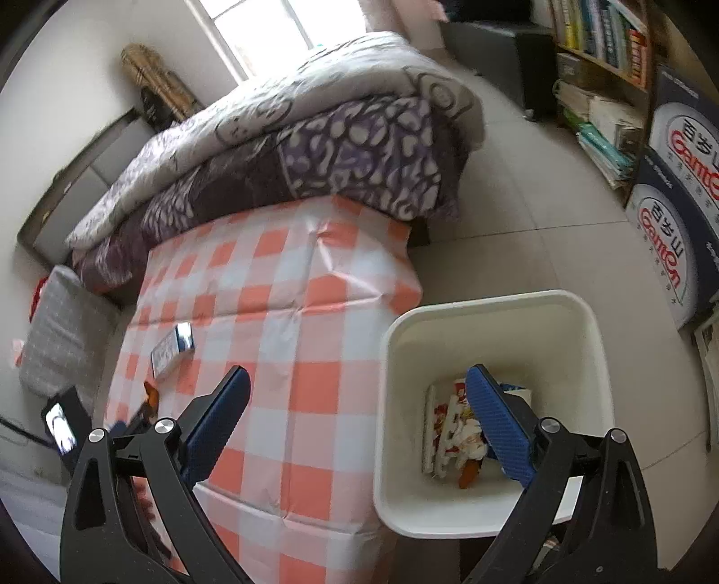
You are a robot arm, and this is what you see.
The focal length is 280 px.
Q: How far is point (288, 93) from where the picture was taken? Answer in centimeters. Return JSON.
A: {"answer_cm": 45.7}
Q: If I'm looking through this camera, how far away is point (299, 96)? Answer in centimeters. Return JSON.
A: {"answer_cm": 43.2}
Q: Point (423, 511) from point (255, 332), distance? Answer in centimeters. Return JSON.
A: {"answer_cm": 29.0}
Q: Depth to point (545, 364), please. Answer in centimeters. Return JSON.
A: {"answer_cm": 30.7}
Q: How far away does point (423, 511) sit from the point where this was shot? Answer in centimeters. Return JSON.
A: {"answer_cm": 20.4}
Q: is point (255, 332) behind point (254, 165) depth-wise
Return JSON.
A: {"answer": false}
Q: i need the depth for point (441, 377)
Answer in centimeters. Return JSON.
A: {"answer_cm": 42.0}
Q: What's the distance between point (545, 364) and point (288, 93)? Answer in centimeters. Return JSON.
A: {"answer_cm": 67.2}
